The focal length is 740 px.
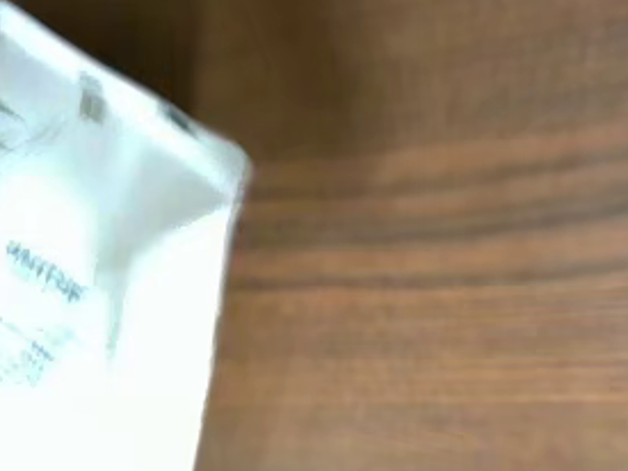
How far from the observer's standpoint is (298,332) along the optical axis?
16.5 centimetres

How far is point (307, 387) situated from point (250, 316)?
0.022 meters

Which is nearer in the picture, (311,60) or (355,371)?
(311,60)

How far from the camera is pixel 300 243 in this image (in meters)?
0.155

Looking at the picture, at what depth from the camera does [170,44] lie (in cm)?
14.6

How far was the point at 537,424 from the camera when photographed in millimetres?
154

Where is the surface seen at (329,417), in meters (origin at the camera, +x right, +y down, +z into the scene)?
(0.004, 0.043, 0.173)

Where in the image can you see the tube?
(74, 314)

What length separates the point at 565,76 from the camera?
0.123 m

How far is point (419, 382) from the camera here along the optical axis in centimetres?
16.0

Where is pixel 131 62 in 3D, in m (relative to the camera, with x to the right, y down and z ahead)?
(-0.037, -0.035, 0.150)

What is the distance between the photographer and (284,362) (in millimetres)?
171

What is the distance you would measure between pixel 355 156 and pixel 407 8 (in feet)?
0.096

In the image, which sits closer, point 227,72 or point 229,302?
point 227,72

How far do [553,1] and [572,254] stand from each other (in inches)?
1.77

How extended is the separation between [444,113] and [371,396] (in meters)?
0.068

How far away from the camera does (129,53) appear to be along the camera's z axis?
150 mm
